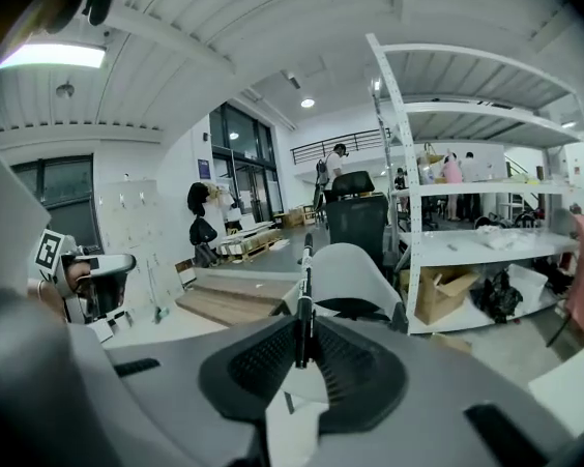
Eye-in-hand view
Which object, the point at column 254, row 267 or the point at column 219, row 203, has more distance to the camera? the point at column 219, row 203
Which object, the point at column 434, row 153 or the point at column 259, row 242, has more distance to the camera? the point at column 259, row 242
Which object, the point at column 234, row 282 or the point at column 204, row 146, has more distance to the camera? the point at column 204, row 146
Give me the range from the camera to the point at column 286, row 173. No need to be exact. about 6.6 m
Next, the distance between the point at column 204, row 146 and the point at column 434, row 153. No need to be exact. about 4.1 m
